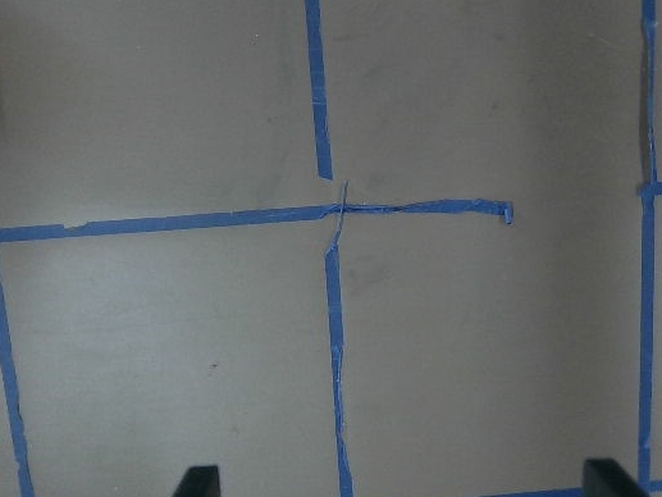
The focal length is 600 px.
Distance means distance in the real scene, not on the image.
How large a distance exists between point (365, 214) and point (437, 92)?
10.1 centimetres

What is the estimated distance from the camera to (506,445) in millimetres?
464

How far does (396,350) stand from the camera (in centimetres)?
45.3

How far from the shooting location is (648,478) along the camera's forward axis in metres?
0.468

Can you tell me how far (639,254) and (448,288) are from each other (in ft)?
0.484

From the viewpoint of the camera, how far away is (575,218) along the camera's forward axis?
439 mm

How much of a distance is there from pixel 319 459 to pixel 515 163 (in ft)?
0.890

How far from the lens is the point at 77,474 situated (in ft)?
1.530

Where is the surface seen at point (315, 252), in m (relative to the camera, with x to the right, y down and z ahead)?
(-0.011, 0.003, 0.442)

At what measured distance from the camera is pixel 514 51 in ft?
1.386

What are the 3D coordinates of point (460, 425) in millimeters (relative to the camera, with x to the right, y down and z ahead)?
(101, 139, 461)

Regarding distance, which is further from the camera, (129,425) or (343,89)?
(129,425)

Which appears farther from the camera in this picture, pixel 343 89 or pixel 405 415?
pixel 405 415

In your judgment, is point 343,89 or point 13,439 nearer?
point 343,89

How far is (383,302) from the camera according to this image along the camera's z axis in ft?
1.468

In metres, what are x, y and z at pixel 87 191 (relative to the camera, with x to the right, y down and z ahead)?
(-0.174, -0.041, 0.434)

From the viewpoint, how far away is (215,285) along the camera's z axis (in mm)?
445

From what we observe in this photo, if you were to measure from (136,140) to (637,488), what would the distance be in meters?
0.389

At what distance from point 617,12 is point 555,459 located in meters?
0.341

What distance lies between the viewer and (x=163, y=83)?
0.425 meters

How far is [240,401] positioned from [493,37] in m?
0.327
